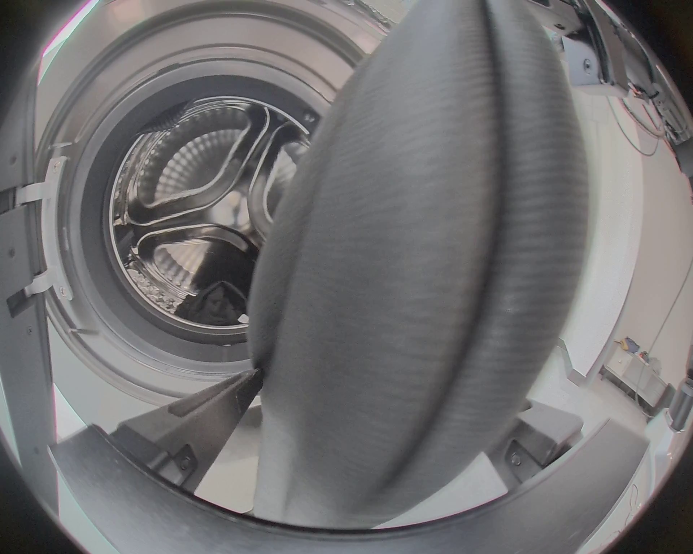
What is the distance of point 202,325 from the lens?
223 mm

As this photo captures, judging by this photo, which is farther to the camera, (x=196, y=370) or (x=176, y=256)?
(x=176, y=256)

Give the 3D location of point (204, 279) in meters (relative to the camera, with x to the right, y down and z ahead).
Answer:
(-0.340, 0.007, 0.382)

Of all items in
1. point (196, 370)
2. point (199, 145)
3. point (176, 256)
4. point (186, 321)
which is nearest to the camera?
point (196, 370)

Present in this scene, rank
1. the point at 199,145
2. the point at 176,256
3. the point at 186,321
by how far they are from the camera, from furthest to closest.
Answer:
the point at 176,256 > the point at 199,145 > the point at 186,321

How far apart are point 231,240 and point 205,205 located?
0.10 m

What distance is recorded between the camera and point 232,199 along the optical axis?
0.35 m

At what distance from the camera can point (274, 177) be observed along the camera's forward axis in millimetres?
385

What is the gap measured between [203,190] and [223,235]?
0.354 feet

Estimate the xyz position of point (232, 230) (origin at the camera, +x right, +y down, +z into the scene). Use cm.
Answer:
(-25.9, -10.5, 37.9)

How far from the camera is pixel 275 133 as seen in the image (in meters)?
0.35

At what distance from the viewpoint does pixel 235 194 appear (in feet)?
1.13

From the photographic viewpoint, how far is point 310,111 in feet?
0.43

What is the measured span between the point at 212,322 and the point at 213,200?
0.827 feet

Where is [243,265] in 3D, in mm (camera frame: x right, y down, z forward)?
(-255, -27, 424)

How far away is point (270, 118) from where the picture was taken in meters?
0.33

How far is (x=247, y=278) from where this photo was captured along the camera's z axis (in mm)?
433

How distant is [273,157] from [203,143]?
0.16 meters

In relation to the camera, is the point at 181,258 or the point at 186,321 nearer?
the point at 186,321

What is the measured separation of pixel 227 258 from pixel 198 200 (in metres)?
0.15

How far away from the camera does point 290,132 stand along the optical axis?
0.37 meters

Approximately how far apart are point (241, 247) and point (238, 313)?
0.567 ft
